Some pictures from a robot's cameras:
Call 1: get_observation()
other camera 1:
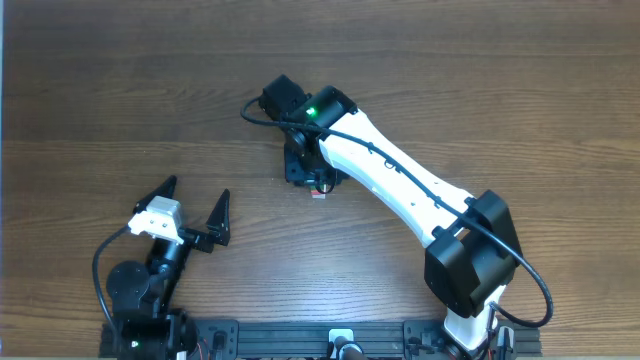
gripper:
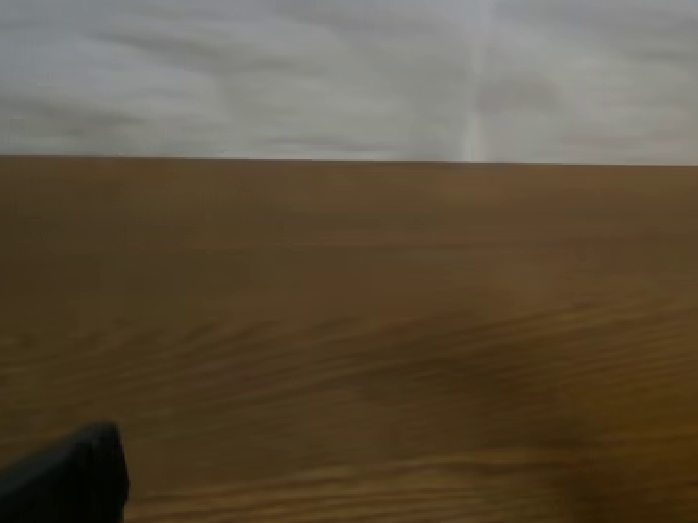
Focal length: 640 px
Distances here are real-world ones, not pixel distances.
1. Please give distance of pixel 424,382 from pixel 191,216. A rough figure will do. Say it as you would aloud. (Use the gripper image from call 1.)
Ten inches.
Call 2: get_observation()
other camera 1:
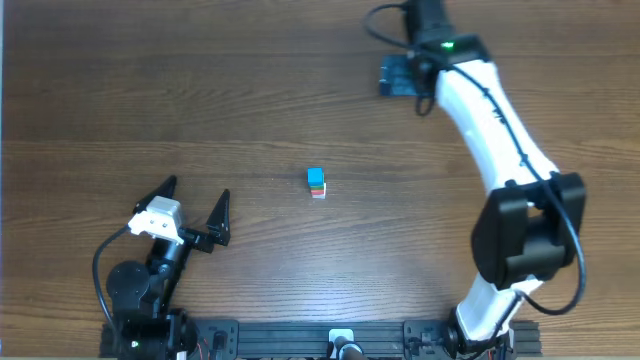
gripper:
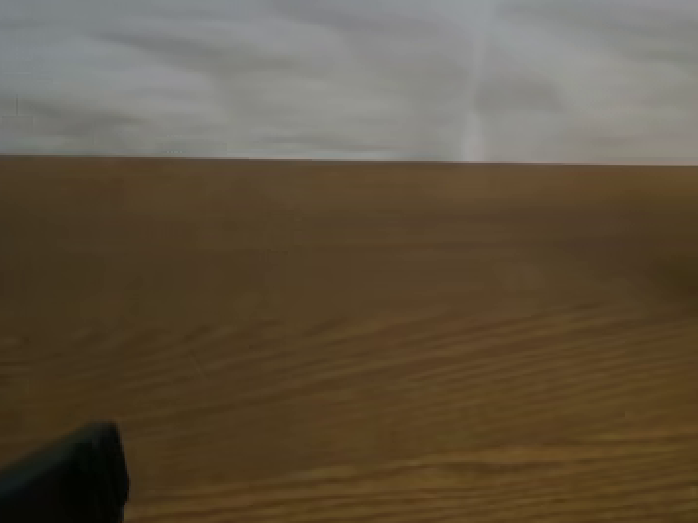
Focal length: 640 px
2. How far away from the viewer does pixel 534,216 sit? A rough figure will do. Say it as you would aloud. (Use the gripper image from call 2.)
Twenty-three inches.
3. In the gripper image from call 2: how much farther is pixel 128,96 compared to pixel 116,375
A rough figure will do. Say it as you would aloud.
Nine inches.
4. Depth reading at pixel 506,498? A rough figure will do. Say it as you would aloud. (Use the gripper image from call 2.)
Twelve inches.
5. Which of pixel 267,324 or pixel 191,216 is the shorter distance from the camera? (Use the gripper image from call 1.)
Pixel 267,324.
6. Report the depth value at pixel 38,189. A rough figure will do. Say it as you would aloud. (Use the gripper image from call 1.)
Twenty-two inches.
